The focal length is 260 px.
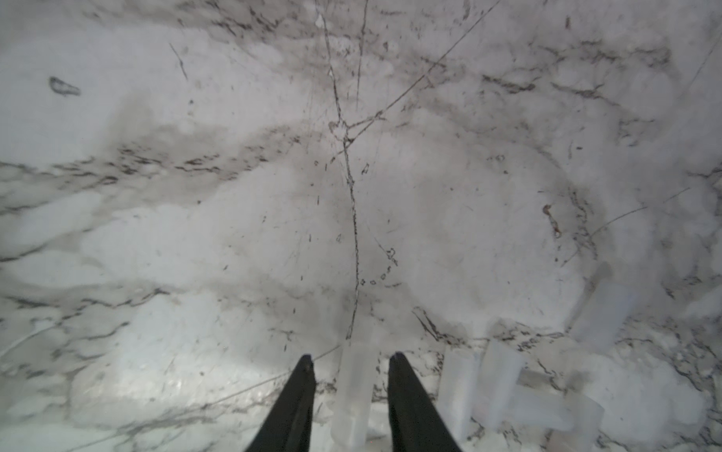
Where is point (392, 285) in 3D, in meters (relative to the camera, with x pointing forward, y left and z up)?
(0.122, -0.014, -0.025)

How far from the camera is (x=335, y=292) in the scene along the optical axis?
11.5 centimetres

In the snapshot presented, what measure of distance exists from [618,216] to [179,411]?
0.768 feet

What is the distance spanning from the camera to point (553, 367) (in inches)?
5.87

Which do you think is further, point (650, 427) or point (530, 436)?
point (650, 427)

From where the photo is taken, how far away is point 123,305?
0.315ft

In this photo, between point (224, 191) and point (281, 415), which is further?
point (224, 191)

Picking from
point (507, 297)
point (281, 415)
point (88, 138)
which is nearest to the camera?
point (281, 415)

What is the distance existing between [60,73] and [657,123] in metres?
0.280

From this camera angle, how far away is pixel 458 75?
122mm

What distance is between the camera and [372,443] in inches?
4.93

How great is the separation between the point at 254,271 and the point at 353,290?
4.2 cm

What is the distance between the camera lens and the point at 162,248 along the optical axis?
3.84 inches

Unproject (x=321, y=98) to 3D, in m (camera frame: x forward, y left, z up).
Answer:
(0.108, 0.016, 0.049)

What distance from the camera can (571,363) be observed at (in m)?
0.152

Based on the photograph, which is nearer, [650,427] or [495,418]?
[495,418]

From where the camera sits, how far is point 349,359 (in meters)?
0.119

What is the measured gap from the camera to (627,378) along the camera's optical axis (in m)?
0.164

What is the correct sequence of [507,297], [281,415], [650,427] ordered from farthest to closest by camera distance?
1. [650,427]
2. [507,297]
3. [281,415]

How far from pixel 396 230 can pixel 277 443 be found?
82mm

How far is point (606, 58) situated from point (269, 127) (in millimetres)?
177

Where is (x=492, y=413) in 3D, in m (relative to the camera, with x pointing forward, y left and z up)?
(0.140, -0.068, -0.091)

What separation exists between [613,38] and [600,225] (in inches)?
3.65
